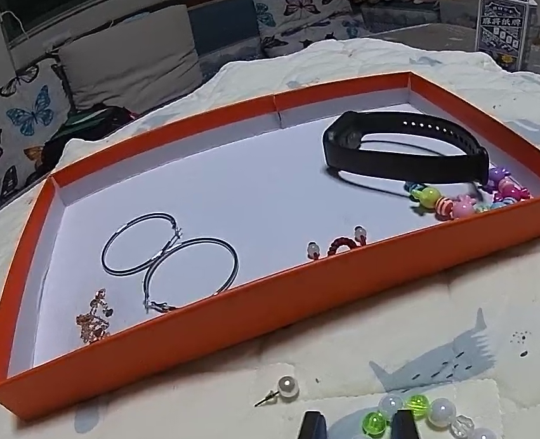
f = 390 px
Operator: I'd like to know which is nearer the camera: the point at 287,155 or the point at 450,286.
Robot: point at 450,286
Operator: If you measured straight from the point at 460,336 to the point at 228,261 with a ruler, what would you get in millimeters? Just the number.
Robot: 112
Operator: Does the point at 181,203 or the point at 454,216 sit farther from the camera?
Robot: point at 181,203
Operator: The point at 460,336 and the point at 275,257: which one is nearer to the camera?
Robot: point at 460,336
